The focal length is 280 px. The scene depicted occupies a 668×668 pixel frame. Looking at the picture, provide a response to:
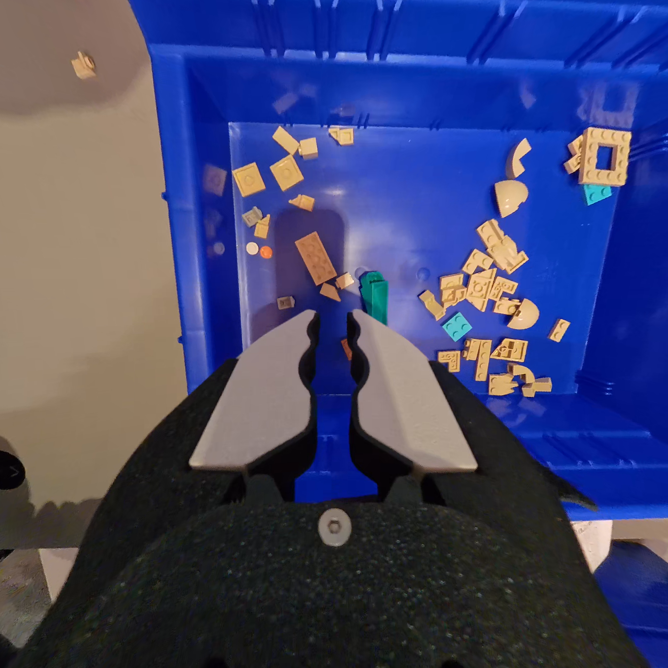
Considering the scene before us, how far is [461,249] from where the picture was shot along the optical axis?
0.641 ft

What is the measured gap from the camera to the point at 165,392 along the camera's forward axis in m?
0.213

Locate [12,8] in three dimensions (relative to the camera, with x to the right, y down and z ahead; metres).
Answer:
(-0.184, -0.187, 0.161)

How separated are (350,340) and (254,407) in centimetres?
5.7

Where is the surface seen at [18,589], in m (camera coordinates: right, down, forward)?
(-1.373, 1.115, 1.221)

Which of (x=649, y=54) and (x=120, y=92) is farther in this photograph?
(x=120, y=92)

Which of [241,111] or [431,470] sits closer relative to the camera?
[431,470]

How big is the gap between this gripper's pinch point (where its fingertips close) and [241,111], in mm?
134

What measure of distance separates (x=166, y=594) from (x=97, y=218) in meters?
0.226

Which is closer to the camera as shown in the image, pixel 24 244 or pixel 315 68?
pixel 315 68

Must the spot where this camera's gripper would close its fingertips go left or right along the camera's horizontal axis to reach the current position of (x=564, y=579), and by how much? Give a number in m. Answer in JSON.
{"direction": "right", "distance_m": 0.039}

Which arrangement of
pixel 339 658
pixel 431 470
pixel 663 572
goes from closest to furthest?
pixel 339 658, pixel 431 470, pixel 663 572

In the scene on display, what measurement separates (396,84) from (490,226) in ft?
0.337

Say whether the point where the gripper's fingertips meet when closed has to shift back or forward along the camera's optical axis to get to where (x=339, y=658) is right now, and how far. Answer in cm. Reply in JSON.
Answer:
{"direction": "back", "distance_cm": 10.7}

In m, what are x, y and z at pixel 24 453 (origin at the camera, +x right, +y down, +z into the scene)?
(-0.242, 0.094, 0.219)

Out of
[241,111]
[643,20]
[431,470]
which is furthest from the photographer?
[241,111]

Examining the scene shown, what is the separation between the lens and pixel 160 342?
0.205m

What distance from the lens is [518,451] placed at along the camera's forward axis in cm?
6.7

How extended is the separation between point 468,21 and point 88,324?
0.894 ft

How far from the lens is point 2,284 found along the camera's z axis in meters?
0.192

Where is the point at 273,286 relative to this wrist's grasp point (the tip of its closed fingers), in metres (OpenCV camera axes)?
(-0.042, -0.024, 0.053)

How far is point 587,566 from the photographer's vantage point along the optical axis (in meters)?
0.049

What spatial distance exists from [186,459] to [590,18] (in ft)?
0.680

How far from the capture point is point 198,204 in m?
0.142

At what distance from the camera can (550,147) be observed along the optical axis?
18.3cm

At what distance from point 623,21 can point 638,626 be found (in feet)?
1.328

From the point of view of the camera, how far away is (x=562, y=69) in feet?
0.434
